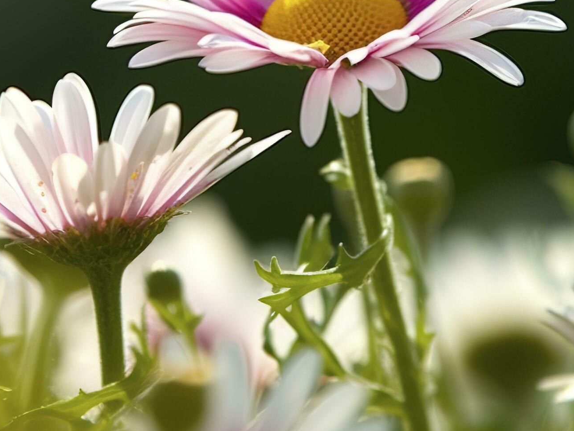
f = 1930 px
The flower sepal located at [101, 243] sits 20.4 centimeters from the camera.
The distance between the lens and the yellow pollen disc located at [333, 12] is 23.0 centimeters.
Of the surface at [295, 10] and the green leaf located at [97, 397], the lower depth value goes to the green leaf located at [97, 397].
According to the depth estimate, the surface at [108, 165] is 20.0 centimeters from the camera.
